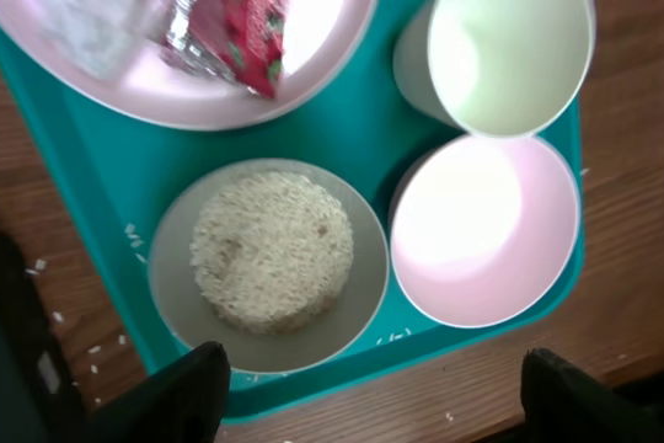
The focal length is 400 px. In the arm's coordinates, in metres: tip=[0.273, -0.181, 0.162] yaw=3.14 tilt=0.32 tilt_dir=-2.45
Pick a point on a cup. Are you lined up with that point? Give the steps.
Cup: pixel (492, 55)
Going straight down, the gripper lands at: (313, 215)
Error right in the image ≈ 0.103 m
Error up in the image ≈ 0.092 m
Image right, in the arm's axes = (cos(yaw), sin(yaw)) = (cos(3.14), sin(3.14)) = (-1.000, 0.002)
Image up, in the arm's axes = (-sin(yaw), cos(yaw)) = (-0.002, -1.000)
Move = error right × image right + error up × image up = 0.103 × (-1.000, 0.002) + 0.092 × (-0.002, -1.000) = (-0.103, -0.092) m
New position = tip + move = (0.273, -0.181) + (-0.103, -0.092) = (0.170, -0.273) m
Length of the move = √((-0.103)² + (-0.092)²) = 0.138 m
Lined up (within 0.02 m)? 0.138 ≥ 0.02, so no
